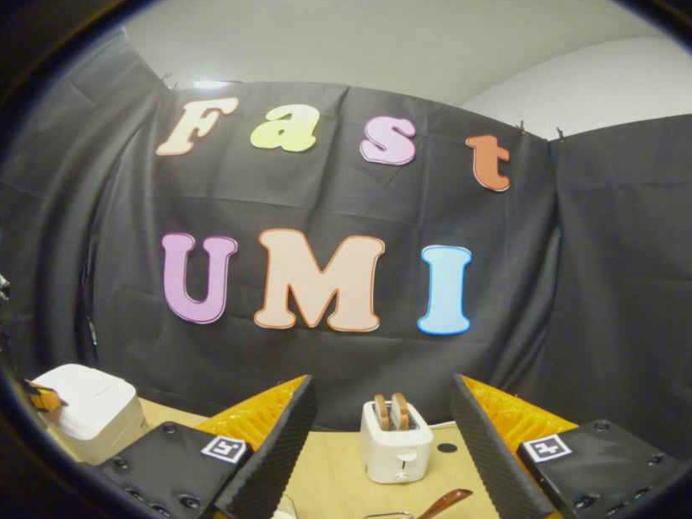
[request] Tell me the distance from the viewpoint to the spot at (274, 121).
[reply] 82.0 cm
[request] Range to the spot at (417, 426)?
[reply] 44.8 cm
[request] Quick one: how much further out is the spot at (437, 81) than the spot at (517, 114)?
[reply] 53.0 cm
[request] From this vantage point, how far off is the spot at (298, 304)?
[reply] 74.1 cm
